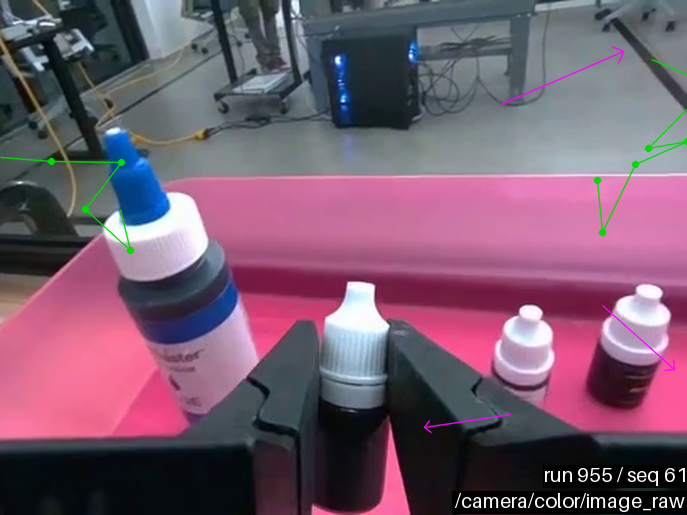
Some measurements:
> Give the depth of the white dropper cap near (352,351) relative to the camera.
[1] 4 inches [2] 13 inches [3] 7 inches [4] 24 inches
[1]
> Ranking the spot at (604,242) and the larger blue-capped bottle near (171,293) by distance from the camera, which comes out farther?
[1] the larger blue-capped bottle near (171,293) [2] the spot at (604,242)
[2]
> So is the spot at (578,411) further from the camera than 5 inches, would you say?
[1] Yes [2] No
[1]
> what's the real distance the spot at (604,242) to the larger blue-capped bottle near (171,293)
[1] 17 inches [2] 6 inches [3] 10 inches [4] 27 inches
[2]
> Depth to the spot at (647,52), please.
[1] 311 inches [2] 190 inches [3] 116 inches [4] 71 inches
[3]
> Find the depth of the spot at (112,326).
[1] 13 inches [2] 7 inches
[2]
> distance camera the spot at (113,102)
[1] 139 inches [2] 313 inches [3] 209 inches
[1]
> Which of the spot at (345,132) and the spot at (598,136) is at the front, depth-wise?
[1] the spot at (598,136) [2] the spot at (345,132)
[1]
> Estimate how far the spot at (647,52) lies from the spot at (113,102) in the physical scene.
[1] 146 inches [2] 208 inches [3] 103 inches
[1]
